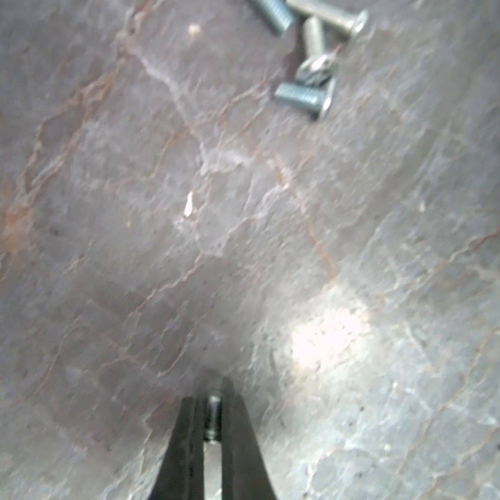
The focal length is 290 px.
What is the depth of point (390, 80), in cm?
8.6
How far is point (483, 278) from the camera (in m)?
0.094
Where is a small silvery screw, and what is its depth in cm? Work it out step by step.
Pixel: (319, 67)
Edge pixels: (314, 86), (323, 28)
Size in the image = √((323 - 314)² + (86 - 28)²) = 59 px
Physical size ≈ 1.6 cm
Distance from the camera = focal length · physical size / size in the image = 290 · 1.6 / 59 = 7.9 cm
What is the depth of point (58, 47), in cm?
8.4
